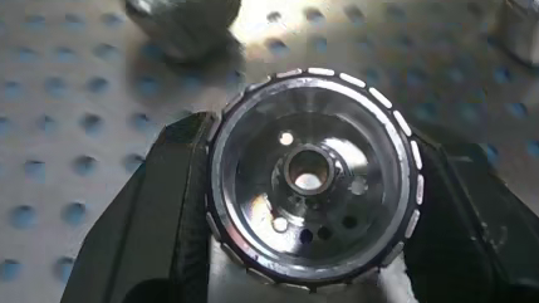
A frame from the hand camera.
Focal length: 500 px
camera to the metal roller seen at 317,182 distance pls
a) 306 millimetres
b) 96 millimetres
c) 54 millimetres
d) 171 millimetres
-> b
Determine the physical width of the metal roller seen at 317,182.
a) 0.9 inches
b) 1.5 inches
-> b
